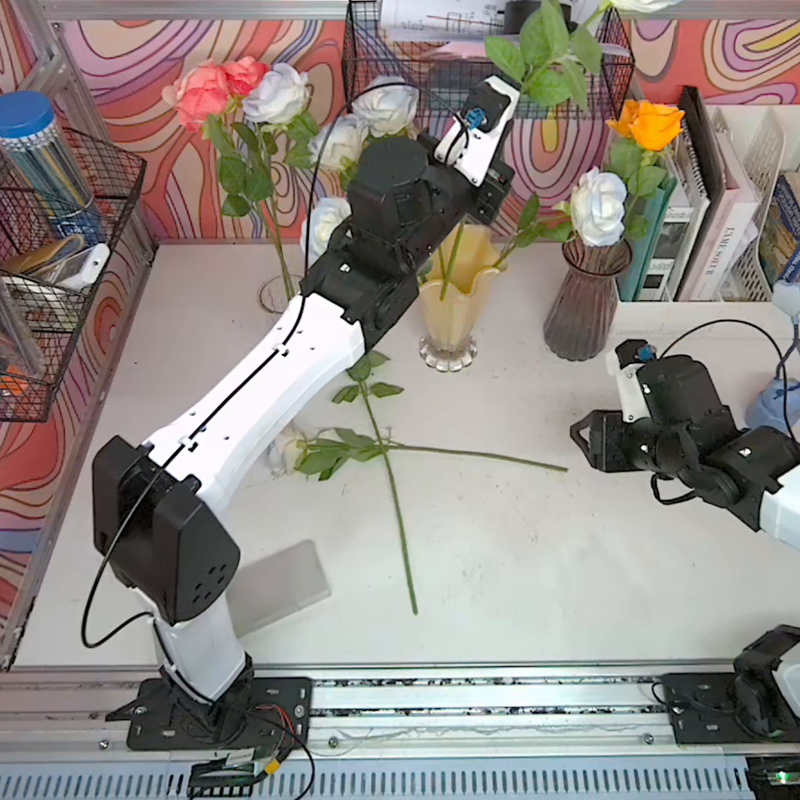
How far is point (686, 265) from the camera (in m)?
0.97
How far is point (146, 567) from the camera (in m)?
0.47
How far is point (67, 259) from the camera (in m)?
0.77
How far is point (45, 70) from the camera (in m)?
0.93
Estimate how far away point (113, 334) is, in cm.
114.7
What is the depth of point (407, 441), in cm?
96.9
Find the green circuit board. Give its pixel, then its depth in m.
(219, 777), 0.734 m
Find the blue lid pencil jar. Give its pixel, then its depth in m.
(23, 126), 0.706 m
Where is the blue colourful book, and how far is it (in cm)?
(791, 235), 101.7 cm
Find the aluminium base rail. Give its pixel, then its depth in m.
(377, 741), 0.732 m
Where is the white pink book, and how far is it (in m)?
(739, 213), 0.924 m
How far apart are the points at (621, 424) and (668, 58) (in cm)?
59.7
